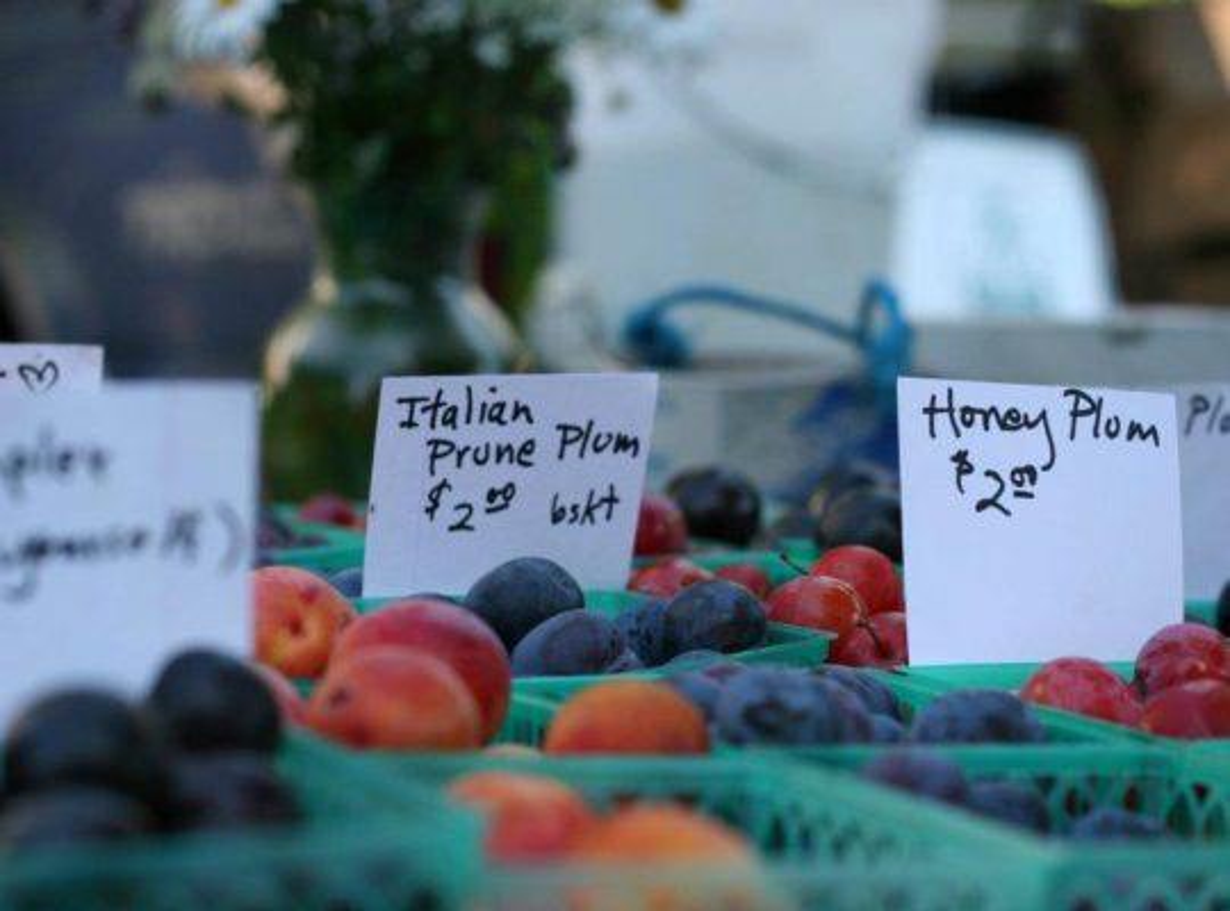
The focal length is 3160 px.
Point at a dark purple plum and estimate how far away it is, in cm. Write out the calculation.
Position in the image: (780, 709)
Opposite edges: (718, 704), (868, 723)
Apparent size = sqrt((868 - 718)**2 + (723 - 704)**2) = 151 px
Actual size ~ 4.4 cm
Distance from the camera = focal length * actual size / apparent size = 3160 * 4.4 / 151 = 92.1 cm
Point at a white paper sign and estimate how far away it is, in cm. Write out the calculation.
Position in the image: (506, 477)
Opposite edges: (370, 511), (648, 440)
Apparent size = sqrt((648 - 370)**2 + (511 - 440)**2) = 287 px
Actual size ~ 10.8 cm
Distance from the camera = focal length * actual size / apparent size = 3160 * 10.8 / 287 = 118.9 cm
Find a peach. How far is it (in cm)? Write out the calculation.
Position in the image: (443, 645)
Opposite edges: (365, 616), (511, 682)
Apparent size = sqrt((511 - 365)**2 + (682 - 616)**2) = 160 px
Actual size ~ 4.9 cm
Distance from the camera = focal length * actual size / apparent size = 3160 * 4.9 / 160 = 96.8 cm
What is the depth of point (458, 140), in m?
1.709
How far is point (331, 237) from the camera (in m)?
1.747
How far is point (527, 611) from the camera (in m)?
1.093
